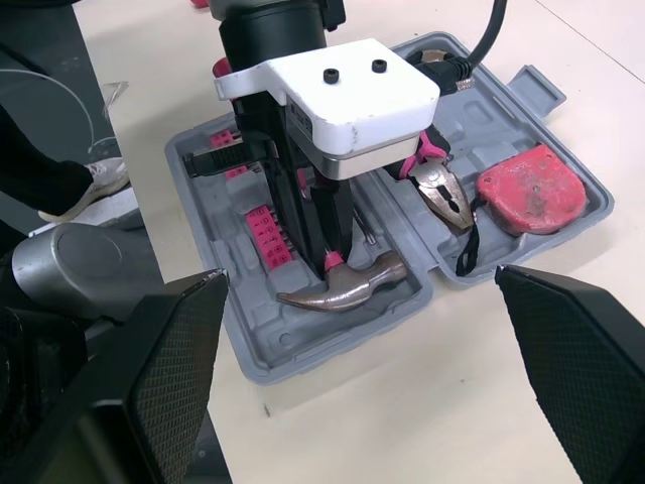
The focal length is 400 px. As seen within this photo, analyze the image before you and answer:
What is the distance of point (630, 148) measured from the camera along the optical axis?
27.5 cm

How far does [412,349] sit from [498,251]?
0.080 meters

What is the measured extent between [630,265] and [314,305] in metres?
0.191

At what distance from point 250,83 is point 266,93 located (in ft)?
0.041

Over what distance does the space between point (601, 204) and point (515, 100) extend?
9.3 centimetres

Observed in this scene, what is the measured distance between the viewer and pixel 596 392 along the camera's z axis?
0.066 metres

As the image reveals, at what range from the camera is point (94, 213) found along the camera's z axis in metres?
1.194

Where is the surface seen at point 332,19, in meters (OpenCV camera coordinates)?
(0.004, -0.104, 0.184)

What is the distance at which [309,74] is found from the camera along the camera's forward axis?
135 millimetres

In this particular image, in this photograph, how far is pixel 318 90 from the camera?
12.9 cm

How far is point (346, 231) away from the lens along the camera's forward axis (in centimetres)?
22.5

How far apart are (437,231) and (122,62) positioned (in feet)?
1.092

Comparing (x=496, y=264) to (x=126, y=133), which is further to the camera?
(x=126, y=133)

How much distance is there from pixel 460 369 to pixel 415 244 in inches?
2.96

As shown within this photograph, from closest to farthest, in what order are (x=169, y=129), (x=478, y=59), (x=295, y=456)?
1. (x=478, y=59)
2. (x=295, y=456)
3. (x=169, y=129)

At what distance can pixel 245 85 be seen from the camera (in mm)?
164

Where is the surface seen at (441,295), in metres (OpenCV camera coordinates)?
(0.071, 0.032, 0.239)

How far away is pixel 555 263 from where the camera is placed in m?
0.240

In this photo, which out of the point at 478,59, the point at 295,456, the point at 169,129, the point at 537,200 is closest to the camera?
the point at 478,59

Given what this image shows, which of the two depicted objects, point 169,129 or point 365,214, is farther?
point 169,129

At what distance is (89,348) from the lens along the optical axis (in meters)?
0.336

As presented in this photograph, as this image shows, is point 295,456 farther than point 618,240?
No

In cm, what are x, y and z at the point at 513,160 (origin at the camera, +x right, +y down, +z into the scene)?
(12.4, -5.3, 25.9)
